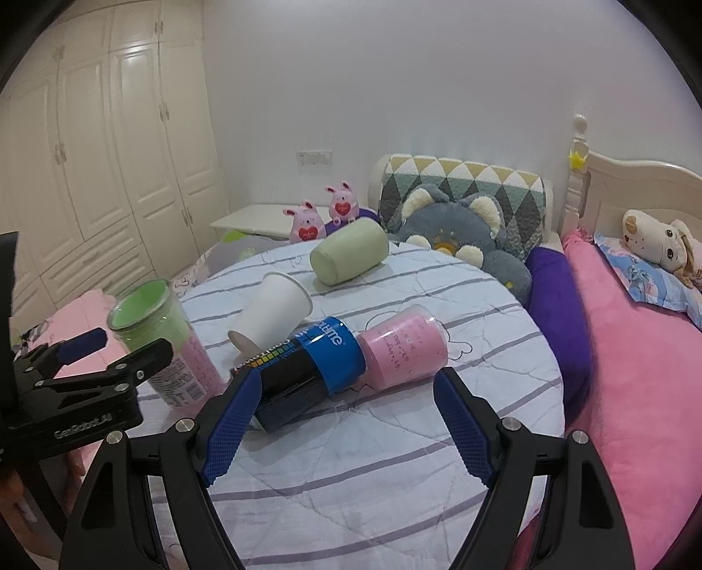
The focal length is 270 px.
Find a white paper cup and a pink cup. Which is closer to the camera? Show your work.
White paper cup: pixel (281, 303), depth ≈ 28.7 cm
Pink cup: pixel (403, 349), depth ≈ 22.1 cm
Compare the depths: 22.1 < 28.7
Closer: pink cup
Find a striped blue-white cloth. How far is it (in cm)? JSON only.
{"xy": [367, 482], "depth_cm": 17.2}
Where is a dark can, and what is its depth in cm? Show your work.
Location: (318, 363)
Endpoints: (284, 341), (319, 402)
Size in the image = √((319 − 284)² + (402 − 341)²) = 70 px
Real size ≈ 6.0 cm
Distance from the camera = focal length × real size ÷ size in the image = 270 × 6.0 ÷ 70 = 23.1 cm
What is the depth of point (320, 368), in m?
0.213
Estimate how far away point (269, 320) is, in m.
0.274
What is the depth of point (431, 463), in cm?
17.8
